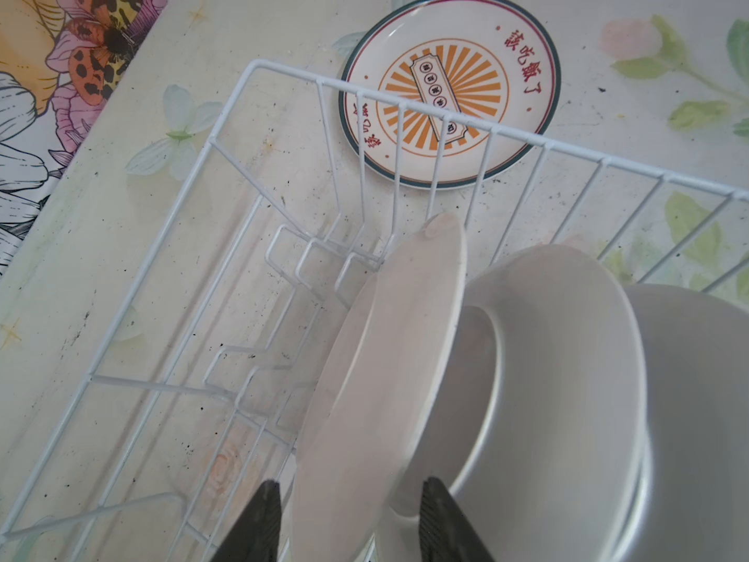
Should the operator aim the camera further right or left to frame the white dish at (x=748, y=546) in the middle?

Right

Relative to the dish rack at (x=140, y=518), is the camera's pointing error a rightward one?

Yes

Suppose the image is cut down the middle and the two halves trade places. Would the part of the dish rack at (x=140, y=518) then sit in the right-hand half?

Yes

